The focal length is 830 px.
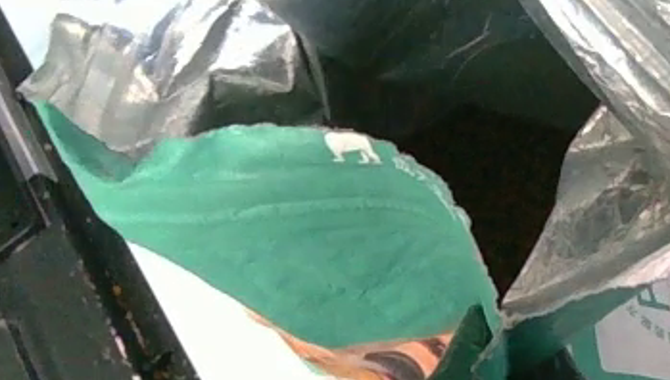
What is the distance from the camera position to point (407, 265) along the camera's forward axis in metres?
0.124

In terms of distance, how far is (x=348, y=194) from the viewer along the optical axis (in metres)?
0.121

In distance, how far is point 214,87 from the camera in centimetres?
18.1

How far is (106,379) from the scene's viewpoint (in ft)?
1.779

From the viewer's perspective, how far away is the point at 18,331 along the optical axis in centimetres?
58.0

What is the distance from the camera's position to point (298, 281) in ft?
0.431

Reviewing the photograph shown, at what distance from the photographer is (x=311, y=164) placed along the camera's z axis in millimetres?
120

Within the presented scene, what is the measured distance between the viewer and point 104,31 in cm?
17.1
